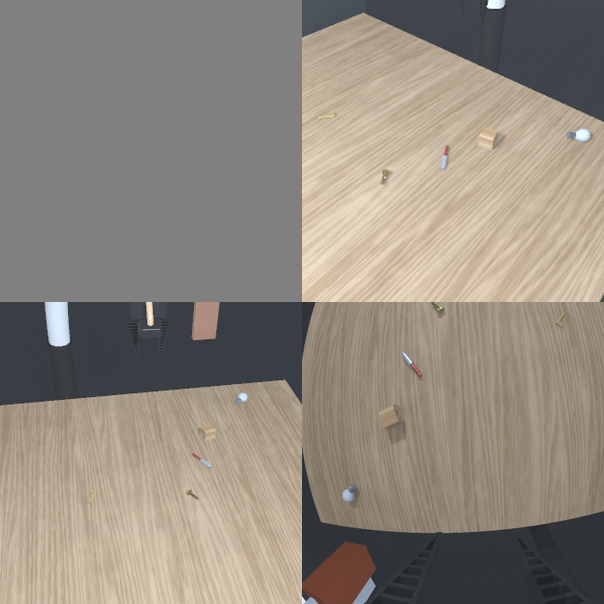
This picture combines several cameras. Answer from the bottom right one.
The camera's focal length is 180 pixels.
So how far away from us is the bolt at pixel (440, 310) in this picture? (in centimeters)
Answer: Approximately 25.8cm.
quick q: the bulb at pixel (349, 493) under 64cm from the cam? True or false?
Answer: True.
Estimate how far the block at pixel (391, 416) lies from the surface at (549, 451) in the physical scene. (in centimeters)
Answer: Approximately 26.7cm.
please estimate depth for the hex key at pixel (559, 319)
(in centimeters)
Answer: Approximately 22.9cm.
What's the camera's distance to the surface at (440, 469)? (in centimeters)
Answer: Approximately 31.2cm.
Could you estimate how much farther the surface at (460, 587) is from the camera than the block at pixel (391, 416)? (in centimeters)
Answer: Approximately 111.8cm.
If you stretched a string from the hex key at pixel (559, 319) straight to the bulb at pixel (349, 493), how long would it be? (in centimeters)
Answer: Approximately 53.0cm.
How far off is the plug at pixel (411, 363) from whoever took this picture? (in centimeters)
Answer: Approximately 28.4cm.
